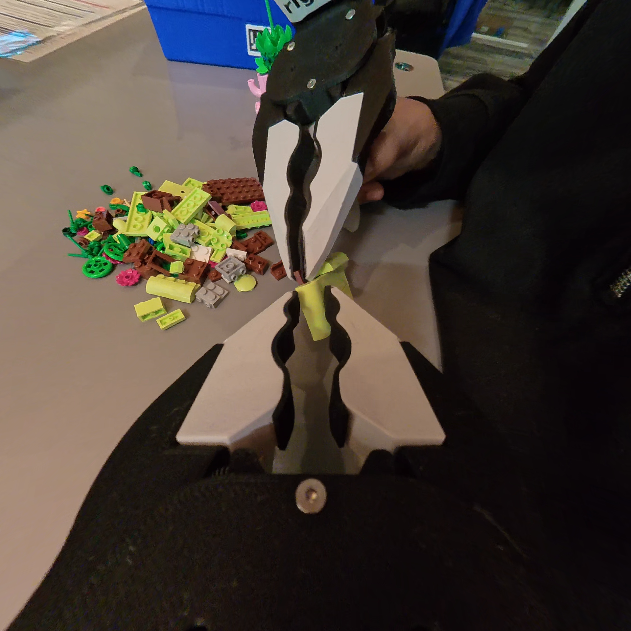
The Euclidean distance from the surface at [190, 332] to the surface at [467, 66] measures 354 centimetres.
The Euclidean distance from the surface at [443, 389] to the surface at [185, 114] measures 39 centimetres.
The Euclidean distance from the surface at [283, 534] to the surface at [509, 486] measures 5 centimetres.
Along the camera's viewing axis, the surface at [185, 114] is 31 centimetres out.
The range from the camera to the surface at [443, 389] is 8 centimetres.
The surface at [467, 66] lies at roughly 243 centimetres from the camera.
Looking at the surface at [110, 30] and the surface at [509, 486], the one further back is the surface at [110, 30].
